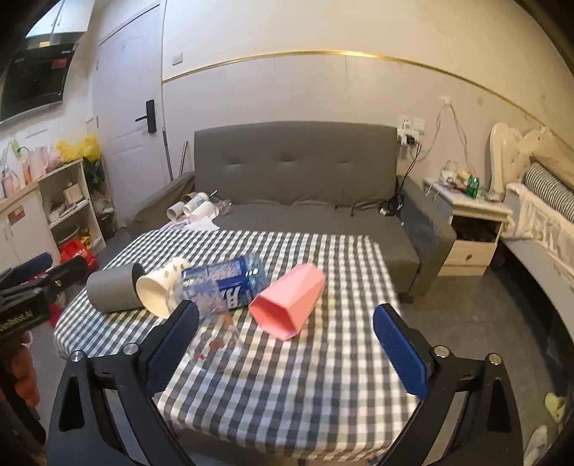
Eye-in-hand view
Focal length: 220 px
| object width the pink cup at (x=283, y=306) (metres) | 0.056 |
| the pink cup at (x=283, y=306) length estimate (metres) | 0.107 |
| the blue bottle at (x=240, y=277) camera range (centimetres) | 26.7 |
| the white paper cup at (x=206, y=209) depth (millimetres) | 1066 |
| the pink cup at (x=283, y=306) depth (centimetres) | 22.2 |
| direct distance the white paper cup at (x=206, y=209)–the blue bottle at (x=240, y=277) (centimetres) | 89.6 |
